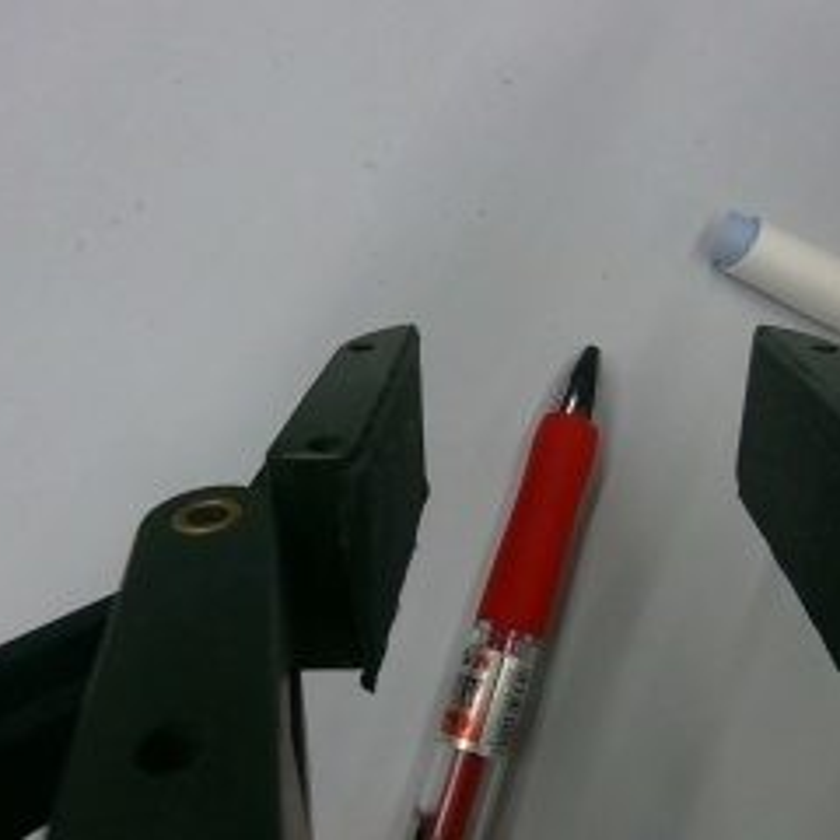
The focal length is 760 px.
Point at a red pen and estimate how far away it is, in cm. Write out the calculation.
Position in the image: (498, 663)
Edges: (487, 586), (550, 606)
Apparent size = sqrt((550 - 487)^2 + (606 - 586)^2) = 66 px
True size ≈ 1.1 cm
Depth = focal length * true size / apparent size = 760 * 1.1 / 66 = 12.7 cm
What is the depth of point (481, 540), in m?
0.14
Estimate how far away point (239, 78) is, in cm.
17.9
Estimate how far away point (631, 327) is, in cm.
15.2
